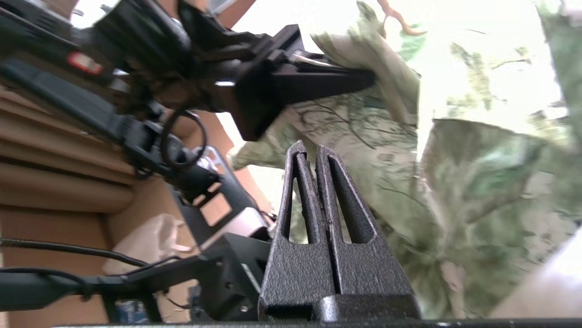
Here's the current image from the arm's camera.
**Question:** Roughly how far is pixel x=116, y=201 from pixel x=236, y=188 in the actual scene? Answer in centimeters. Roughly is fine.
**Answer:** 131 cm

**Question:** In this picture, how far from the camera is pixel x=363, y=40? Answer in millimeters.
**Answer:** Estimated at 173 mm.

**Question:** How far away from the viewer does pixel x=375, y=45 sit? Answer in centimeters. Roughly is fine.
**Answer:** That's 17 cm.

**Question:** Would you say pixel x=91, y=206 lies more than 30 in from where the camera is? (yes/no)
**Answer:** yes

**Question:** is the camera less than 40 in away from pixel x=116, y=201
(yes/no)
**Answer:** no

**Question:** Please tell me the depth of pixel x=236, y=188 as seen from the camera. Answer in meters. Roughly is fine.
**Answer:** Roughly 0.66 m.

